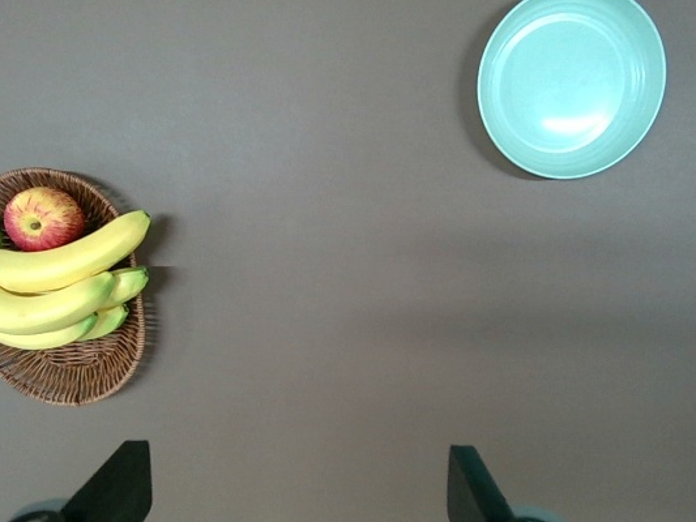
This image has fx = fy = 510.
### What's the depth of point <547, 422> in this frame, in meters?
0.629 meters.

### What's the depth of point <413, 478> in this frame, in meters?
0.638 meters.

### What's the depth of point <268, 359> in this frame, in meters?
0.612 meters.

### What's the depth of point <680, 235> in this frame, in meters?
0.599 meters.

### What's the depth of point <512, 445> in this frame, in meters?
0.633 meters.

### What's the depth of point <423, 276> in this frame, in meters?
0.600 meters.

